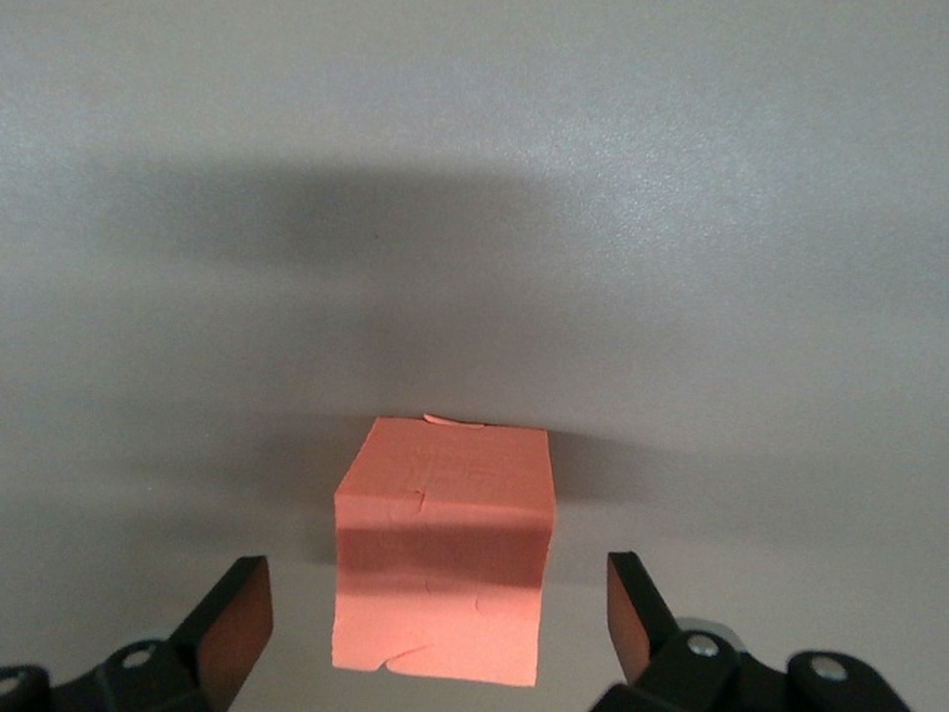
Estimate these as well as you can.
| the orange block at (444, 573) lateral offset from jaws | right by 0.1 centimetres |
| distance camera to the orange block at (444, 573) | 16.3 centimetres |
